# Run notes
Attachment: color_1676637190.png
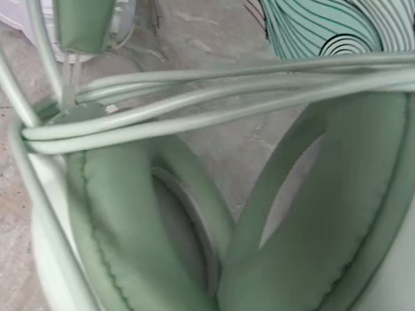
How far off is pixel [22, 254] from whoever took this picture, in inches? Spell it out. seventeen inches
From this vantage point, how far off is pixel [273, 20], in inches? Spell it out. twenty-eight inches
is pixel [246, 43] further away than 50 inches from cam nope
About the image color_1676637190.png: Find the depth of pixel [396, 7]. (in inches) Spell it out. twenty-four inches
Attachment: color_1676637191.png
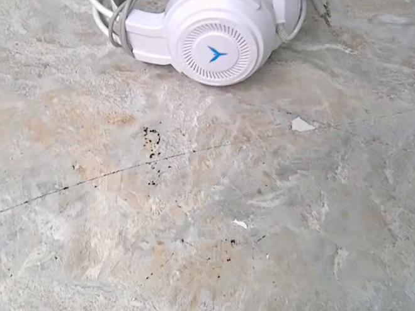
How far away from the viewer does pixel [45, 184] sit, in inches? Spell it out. fourteen inches
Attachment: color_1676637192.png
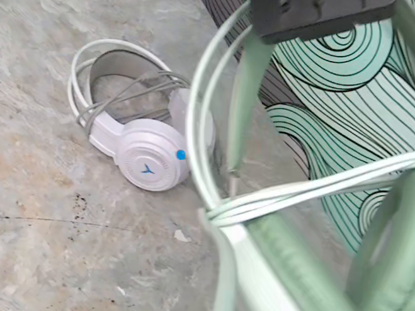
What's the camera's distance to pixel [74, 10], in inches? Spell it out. twenty-six inches
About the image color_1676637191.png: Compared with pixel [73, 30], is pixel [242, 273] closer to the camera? yep
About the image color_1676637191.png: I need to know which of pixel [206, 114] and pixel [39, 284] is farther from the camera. pixel [206, 114]
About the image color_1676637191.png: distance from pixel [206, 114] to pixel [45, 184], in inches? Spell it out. six inches
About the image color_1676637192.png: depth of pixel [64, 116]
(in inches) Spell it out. twenty-two inches
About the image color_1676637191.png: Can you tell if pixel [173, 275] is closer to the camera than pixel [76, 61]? yep
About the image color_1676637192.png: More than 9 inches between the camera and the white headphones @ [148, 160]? yep
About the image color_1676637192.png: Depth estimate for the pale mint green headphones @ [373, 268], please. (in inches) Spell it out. nine inches
